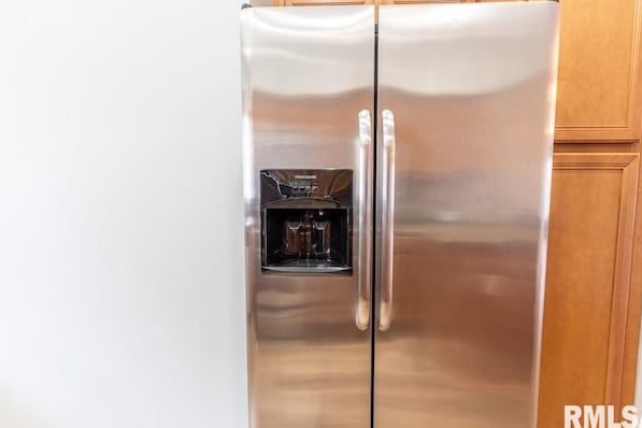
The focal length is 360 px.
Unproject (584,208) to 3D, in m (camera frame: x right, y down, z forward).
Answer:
(0.91, -0.02, 1.24)

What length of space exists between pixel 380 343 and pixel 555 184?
82 centimetres

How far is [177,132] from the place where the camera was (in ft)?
4.48

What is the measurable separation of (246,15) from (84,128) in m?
0.84

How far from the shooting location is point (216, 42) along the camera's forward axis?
1.33 meters

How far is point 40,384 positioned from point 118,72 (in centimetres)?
130

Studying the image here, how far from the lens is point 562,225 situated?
1.25 m

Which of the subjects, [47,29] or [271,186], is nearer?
[271,186]

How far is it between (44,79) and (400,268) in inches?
58.8

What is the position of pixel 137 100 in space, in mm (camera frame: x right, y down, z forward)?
(-696, -430, 1365)

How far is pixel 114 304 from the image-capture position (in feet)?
4.74

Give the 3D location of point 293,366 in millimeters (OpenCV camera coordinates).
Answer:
(-83, 452, 1078)

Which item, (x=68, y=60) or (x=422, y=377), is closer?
(x=422, y=377)

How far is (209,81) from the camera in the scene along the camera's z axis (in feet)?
4.41

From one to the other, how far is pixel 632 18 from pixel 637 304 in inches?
37.9

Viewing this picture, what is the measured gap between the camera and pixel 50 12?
4.44 feet

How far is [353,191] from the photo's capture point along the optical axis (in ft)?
3.28

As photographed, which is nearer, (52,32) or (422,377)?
(422,377)

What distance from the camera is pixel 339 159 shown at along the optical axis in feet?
3.27

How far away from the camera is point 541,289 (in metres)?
1.00

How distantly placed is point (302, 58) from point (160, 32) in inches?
27.2
